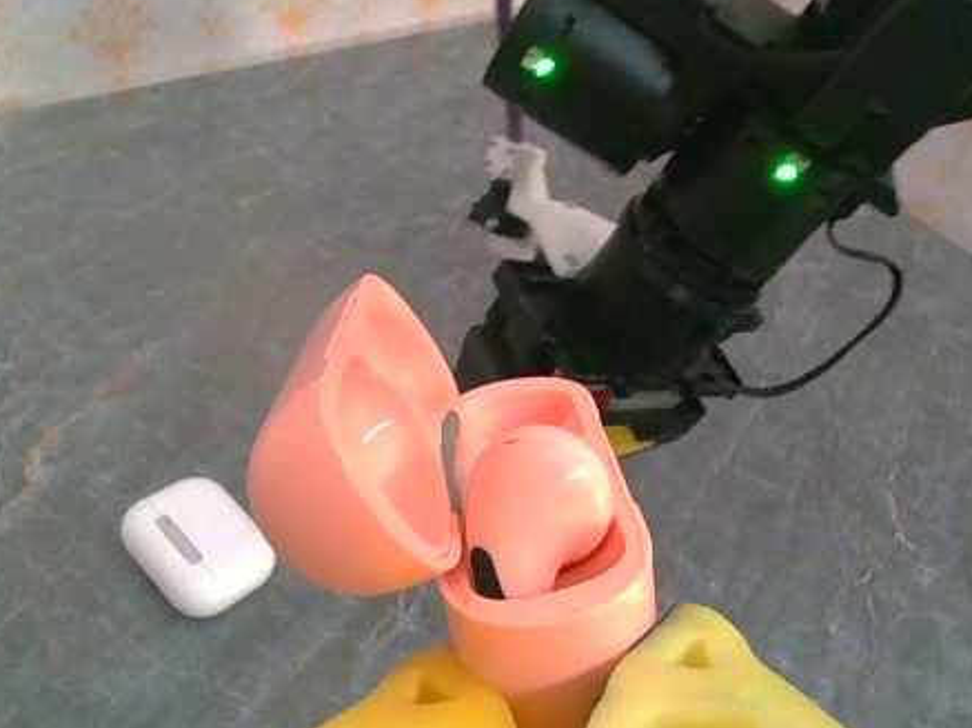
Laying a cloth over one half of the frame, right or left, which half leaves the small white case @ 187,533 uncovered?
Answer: right
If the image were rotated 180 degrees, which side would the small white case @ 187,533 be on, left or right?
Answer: right
